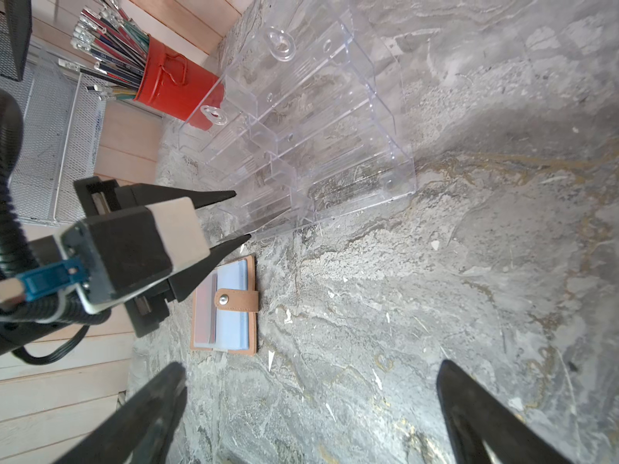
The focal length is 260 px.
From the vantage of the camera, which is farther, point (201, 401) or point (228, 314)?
point (201, 401)

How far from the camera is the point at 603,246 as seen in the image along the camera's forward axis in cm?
12.1

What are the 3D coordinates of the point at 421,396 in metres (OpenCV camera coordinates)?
(0.073, 0.099, 0.168)

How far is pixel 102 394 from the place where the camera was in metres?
0.639

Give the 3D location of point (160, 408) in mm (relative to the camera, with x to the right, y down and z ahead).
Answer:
(-46, 51, 81)

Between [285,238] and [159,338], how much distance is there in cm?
40.3

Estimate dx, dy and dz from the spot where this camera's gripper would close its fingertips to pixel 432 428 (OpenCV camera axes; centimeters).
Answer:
(7.5, 6.5, 6.6)

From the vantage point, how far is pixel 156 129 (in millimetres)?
723

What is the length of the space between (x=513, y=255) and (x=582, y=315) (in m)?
0.037

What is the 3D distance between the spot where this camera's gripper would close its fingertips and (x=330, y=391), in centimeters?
14.5

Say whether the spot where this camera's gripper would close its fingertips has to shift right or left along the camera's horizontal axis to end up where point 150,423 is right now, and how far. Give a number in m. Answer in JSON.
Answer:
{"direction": "left", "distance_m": 0.048}

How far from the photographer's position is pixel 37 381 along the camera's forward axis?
569 millimetres

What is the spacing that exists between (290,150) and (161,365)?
457 mm

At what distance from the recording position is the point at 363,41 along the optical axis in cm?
24.3

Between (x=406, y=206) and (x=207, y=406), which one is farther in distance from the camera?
(x=207, y=406)

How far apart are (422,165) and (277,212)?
16.9 cm

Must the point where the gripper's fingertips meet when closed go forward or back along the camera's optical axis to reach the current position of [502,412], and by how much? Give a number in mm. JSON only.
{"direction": "back", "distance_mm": 28}

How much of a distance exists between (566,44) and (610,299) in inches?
4.94

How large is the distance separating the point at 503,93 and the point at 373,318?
163mm

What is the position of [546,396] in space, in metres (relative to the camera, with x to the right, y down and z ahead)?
(0.118, 0.076, 0.128)

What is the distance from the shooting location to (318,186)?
0.260 m

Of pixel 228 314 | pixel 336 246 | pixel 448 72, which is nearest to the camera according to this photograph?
pixel 448 72

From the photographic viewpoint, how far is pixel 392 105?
211 mm

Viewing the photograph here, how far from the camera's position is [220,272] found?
1.168 ft

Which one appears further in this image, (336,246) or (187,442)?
(187,442)

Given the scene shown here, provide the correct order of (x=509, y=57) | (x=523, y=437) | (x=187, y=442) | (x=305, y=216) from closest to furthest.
(x=523, y=437)
(x=509, y=57)
(x=305, y=216)
(x=187, y=442)

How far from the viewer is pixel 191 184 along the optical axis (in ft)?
1.672
